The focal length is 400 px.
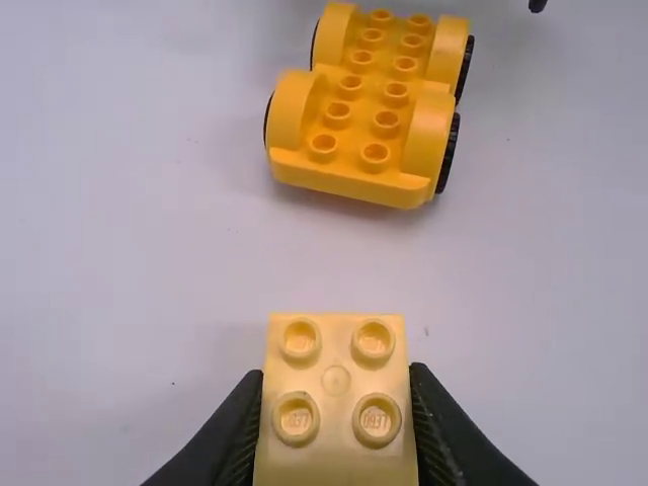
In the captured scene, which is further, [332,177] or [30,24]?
[30,24]

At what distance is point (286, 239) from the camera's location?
0.428 ft

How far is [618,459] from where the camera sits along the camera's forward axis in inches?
3.73

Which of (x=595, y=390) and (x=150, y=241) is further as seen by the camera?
(x=150, y=241)

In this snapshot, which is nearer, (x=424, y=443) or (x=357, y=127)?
(x=424, y=443)

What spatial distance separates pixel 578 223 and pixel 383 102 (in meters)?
0.078

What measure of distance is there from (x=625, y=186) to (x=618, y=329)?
5.9 centimetres

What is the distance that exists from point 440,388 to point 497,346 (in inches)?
1.58

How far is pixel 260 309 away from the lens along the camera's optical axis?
0.117 metres

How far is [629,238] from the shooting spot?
0.130 m

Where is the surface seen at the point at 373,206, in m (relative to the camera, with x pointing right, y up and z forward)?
(0.014, 0.014, 0.138)

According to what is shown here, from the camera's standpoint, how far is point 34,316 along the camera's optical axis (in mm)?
116

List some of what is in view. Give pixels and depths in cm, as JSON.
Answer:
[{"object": "pale yellow brick", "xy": [336, 406], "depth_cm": 8.2}]

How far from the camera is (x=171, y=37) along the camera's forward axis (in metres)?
0.198

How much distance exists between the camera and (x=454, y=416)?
0.068 m

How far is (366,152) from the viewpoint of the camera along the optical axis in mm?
121

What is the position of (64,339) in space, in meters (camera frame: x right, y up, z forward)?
(-0.077, -0.027, 0.112)

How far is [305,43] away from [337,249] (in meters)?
0.122
